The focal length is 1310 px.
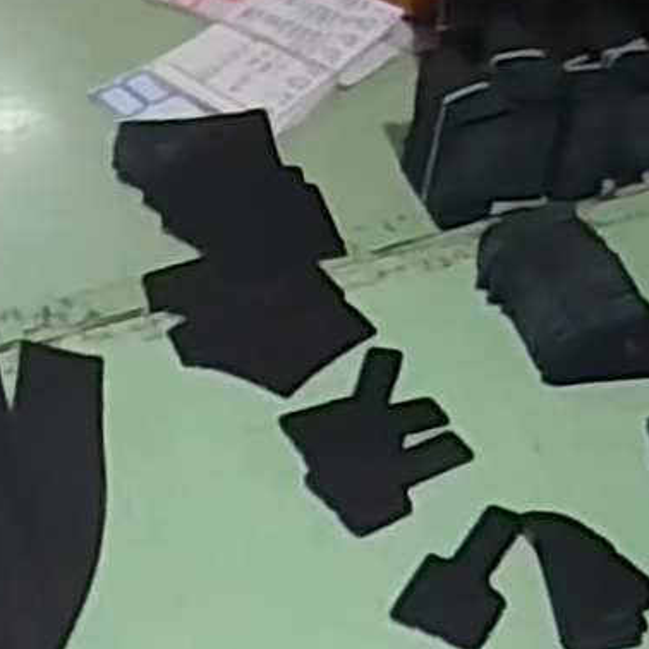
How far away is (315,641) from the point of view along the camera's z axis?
2.080ft

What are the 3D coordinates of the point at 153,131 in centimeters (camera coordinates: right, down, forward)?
(-11.7, -13.2, 88.2)

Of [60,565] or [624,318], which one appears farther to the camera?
[624,318]

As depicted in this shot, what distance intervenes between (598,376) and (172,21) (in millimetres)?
422

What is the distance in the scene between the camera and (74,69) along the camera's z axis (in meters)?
0.919

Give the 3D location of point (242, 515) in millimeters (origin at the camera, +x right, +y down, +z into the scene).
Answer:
(-42, 97, 680)

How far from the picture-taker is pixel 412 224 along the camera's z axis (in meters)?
0.833

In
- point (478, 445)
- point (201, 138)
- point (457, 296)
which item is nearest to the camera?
point (478, 445)

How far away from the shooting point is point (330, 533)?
26.55 inches

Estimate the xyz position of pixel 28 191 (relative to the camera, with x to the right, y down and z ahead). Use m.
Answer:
(-0.191, -0.085, 0.832)

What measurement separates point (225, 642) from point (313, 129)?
0.382m

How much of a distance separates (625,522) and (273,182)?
0.312m

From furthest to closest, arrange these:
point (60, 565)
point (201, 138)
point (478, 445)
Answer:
point (201, 138) → point (478, 445) → point (60, 565)

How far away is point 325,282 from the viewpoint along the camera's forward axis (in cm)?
79.3

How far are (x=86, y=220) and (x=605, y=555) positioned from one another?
0.371 meters

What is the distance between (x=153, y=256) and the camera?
799mm

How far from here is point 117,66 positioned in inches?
36.34

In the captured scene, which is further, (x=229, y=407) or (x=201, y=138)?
(x=201, y=138)

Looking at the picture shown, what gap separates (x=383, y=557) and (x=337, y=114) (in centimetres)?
35.2

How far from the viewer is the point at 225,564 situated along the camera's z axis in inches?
25.96

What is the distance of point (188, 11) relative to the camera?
3.173 feet

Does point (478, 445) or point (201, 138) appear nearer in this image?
point (478, 445)

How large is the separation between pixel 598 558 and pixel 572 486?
44mm
